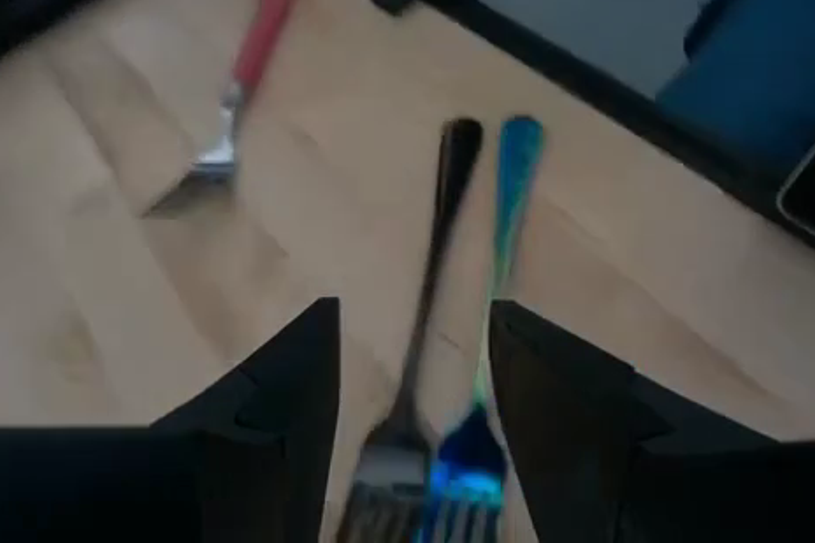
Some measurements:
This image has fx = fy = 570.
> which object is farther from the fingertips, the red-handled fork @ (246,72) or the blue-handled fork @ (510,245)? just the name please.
red-handled fork
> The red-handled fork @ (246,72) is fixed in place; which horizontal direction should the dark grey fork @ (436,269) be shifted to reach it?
left
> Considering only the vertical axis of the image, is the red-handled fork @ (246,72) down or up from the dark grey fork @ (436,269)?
up
